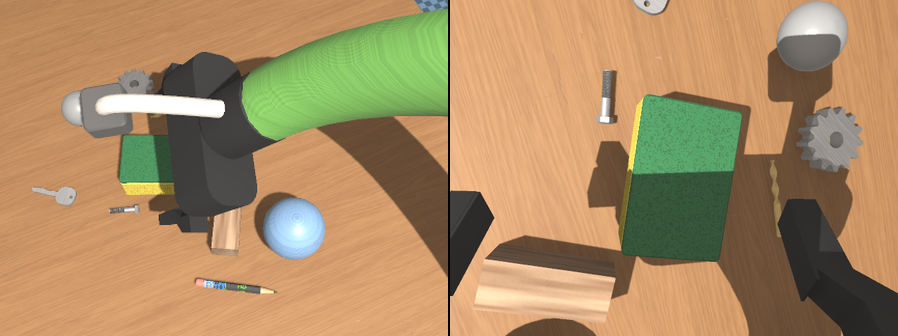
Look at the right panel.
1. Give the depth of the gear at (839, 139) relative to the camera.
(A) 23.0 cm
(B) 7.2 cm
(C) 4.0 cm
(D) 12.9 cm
(A) 23.0 cm
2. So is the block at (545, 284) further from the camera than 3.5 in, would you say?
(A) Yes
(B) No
(A) Yes
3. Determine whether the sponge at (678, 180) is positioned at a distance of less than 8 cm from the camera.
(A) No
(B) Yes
(A) No
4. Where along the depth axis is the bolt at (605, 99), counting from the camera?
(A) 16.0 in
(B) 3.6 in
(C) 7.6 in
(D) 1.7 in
(C) 7.6 in
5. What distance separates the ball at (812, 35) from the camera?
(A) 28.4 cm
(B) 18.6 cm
(B) 18.6 cm
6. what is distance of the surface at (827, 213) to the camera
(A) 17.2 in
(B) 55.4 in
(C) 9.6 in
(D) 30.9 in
(C) 9.6 in
